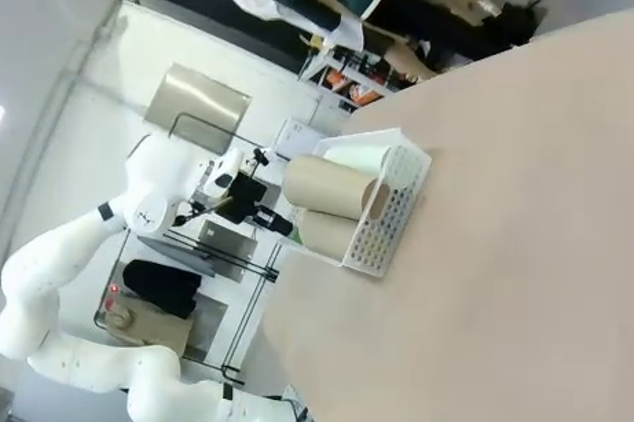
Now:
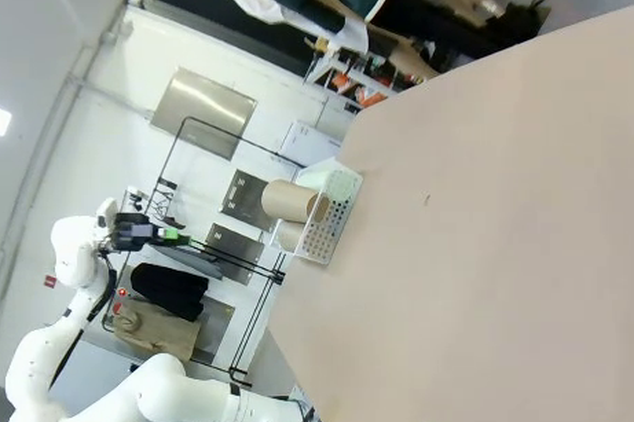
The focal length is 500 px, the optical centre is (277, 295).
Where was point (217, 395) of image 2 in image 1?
[210, 395]
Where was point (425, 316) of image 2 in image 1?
[422, 318]
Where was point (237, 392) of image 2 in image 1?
[230, 393]
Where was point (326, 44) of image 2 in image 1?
[321, 42]
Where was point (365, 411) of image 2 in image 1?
[360, 413]
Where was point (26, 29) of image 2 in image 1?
[20, 24]
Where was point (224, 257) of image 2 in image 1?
[217, 254]
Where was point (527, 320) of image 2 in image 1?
[526, 324]
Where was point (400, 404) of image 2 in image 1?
[396, 407]
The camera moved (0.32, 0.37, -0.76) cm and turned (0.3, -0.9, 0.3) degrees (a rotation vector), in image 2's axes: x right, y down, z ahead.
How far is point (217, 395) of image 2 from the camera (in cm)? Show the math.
Match in image 1: (210, 395)
Lens distortion: small
With the camera's turn undone = (210, 395) rotated by (-0.3, 0.9, -0.3) degrees = (218, 398)
Parallax in y = 398 - 395 = 3 px, too small to triangulate
Estimated depth ≈ 107.0 cm
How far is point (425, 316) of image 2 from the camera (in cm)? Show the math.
Match in image 1: (422, 318)
Lens distortion: small
With the camera's turn undone = (422, 318) rotated by (-0.3, 0.9, -0.3) degrees = (431, 320)
Parallax in x = 431 - 425 = 6 px, too small to triangulate
Estimated depth ≈ 56.7 cm
